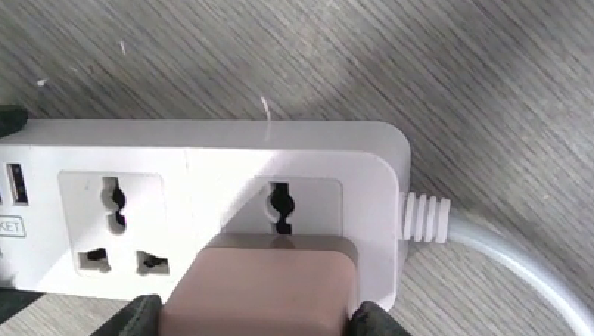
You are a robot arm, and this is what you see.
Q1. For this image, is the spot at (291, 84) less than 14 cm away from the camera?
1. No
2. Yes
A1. 1

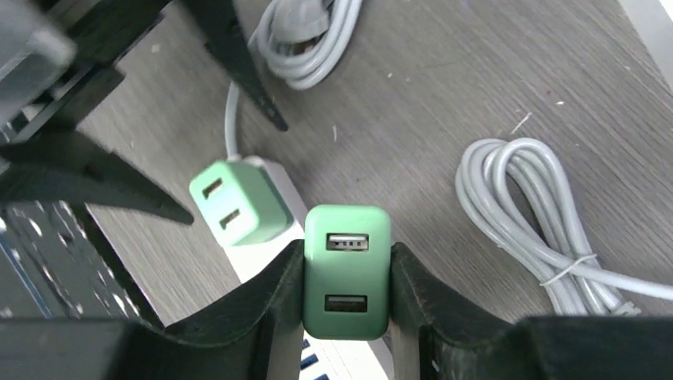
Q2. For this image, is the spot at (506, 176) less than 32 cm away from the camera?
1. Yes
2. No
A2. 1

